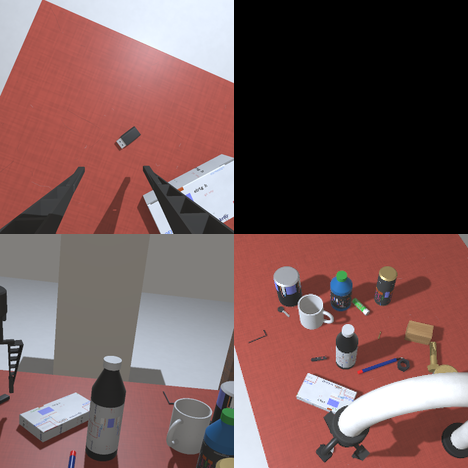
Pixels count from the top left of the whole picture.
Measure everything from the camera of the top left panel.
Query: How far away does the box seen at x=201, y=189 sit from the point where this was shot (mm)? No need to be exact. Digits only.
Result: 166
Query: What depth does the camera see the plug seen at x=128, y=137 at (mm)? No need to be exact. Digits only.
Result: 173
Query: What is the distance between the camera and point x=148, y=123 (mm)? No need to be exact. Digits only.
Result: 185
